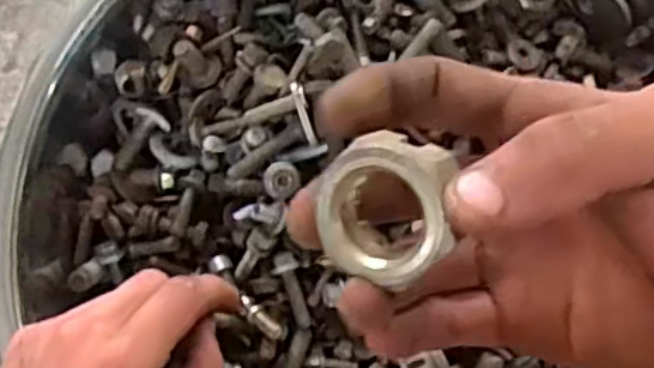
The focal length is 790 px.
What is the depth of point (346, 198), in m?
0.196
